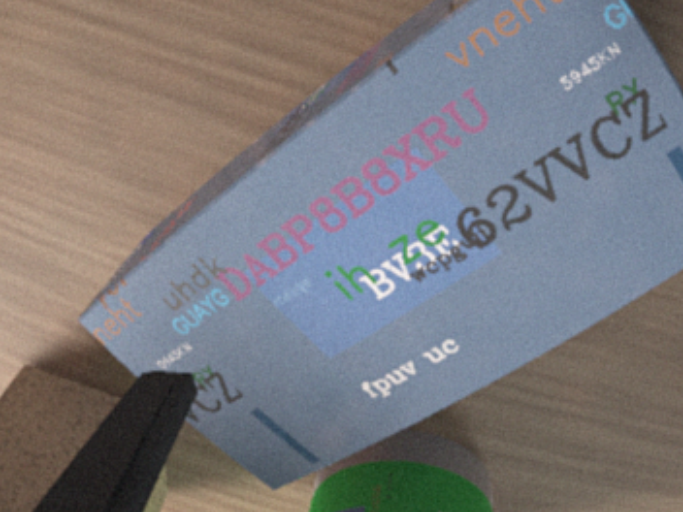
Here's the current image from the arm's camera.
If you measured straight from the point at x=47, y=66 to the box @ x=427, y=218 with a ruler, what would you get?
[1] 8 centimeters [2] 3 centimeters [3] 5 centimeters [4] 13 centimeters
[4] 13 centimeters

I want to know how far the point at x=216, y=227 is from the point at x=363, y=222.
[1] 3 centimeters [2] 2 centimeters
[1] 3 centimeters

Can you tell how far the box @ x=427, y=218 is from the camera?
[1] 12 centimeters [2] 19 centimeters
[1] 12 centimeters

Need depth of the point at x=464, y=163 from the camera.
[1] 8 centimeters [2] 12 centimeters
[2] 12 centimeters

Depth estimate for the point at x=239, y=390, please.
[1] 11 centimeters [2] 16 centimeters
[2] 16 centimeters

